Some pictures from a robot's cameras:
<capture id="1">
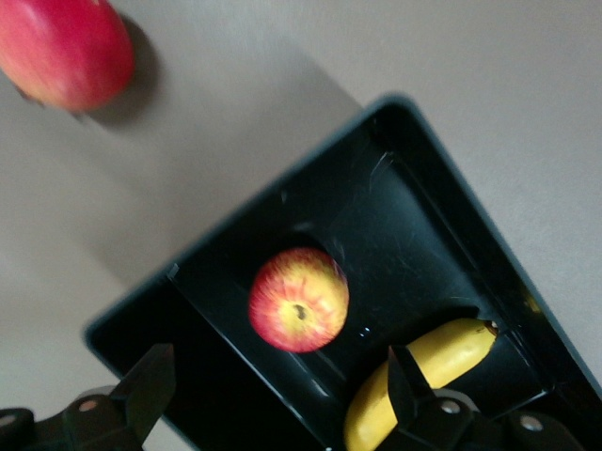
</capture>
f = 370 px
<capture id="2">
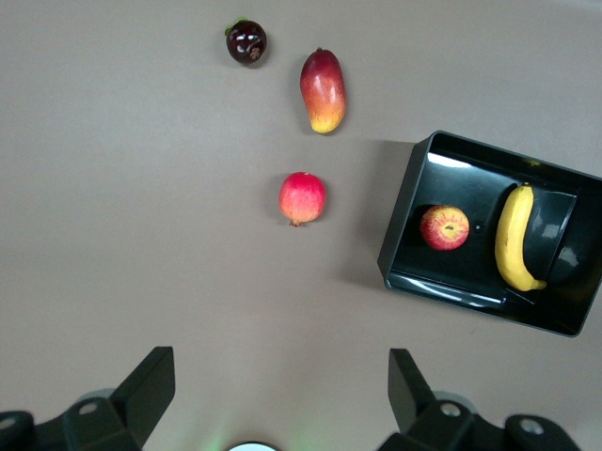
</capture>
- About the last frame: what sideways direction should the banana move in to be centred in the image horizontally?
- Left
